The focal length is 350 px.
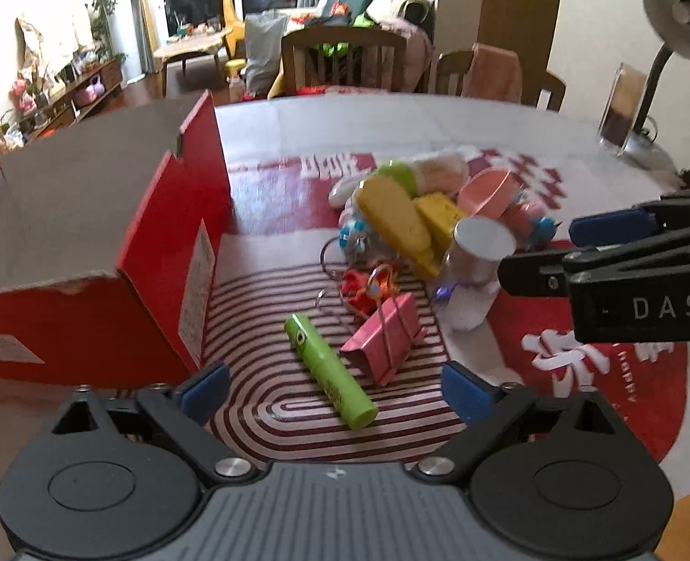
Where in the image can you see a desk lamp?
[673,5]

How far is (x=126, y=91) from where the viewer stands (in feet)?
9.930

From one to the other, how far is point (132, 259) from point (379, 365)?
13.6 centimetres

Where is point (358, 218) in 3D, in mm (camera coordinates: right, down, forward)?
(10, -45, 251)

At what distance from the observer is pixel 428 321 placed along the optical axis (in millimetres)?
228

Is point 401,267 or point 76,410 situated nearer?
point 76,410

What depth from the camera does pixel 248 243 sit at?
0.274m

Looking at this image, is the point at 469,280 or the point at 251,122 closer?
the point at 469,280

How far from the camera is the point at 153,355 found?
0.152m

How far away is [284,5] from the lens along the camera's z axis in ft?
11.375

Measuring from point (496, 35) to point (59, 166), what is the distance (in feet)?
7.683

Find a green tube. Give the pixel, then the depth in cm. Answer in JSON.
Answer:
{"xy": [329, 371], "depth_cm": 17.7}

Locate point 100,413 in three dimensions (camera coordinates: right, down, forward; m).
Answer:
(-0.065, 0.035, 0.071)

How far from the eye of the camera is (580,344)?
0.674 ft

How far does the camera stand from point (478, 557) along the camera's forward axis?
0.120ft

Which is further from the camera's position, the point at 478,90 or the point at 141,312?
the point at 478,90

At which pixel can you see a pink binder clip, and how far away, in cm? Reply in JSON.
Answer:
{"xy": [383, 340], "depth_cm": 19.0}

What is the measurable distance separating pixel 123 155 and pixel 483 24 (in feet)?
7.280

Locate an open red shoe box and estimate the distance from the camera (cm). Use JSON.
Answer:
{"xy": [84, 325], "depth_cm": 12.4}

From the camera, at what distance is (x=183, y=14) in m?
3.154

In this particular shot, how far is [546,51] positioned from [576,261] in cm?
262.6
